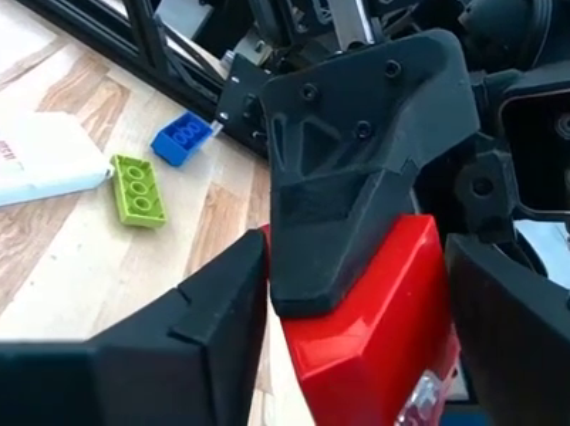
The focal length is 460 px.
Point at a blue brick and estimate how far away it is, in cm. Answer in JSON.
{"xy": [179, 139], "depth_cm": 42.1}
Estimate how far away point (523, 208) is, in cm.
16.6
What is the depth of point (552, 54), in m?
0.194
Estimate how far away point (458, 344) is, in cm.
9.8
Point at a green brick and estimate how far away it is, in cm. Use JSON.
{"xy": [141, 212], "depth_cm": 33.8}
